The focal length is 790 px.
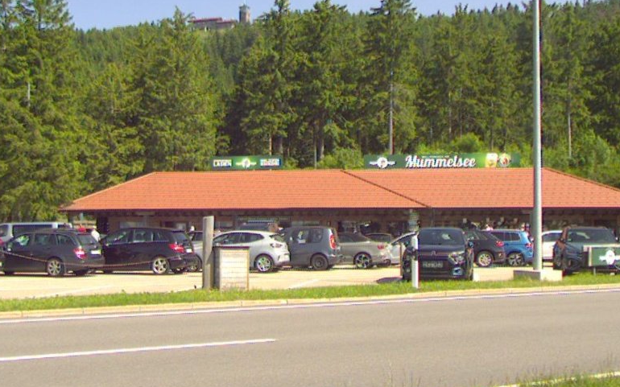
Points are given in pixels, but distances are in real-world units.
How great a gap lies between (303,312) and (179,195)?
44495mm

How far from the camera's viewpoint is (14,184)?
2120 inches

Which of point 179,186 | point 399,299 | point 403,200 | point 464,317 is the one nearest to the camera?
point 464,317

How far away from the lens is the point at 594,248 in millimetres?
21820

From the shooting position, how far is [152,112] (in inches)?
3027

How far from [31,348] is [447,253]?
1387 centimetres

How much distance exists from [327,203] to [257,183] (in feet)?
18.5

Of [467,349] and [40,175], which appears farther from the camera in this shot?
[40,175]

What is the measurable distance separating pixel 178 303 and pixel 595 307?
708 centimetres

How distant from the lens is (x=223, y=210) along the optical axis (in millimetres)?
57495

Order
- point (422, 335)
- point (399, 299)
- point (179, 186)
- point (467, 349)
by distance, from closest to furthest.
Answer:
point (467, 349)
point (422, 335)
point (399, 299)
point (179, 186)

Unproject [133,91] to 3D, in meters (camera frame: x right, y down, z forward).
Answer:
(-17.45, -9.67, 76.59)

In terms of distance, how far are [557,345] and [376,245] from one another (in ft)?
70.4

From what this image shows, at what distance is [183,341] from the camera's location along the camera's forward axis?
908cm

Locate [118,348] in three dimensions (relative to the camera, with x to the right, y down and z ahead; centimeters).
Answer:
(-210, 163, 843)

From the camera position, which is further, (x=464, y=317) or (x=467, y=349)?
(x=464, y=317)

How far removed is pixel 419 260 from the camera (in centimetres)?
2098

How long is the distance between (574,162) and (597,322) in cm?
5945

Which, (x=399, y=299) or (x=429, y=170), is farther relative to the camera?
(x=429, y=170)

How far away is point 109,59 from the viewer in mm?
77375

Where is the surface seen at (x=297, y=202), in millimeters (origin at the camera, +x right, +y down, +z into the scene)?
(-1007, 581, 54322)

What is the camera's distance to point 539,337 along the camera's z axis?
10.6m

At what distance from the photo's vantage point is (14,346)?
28.0 feet
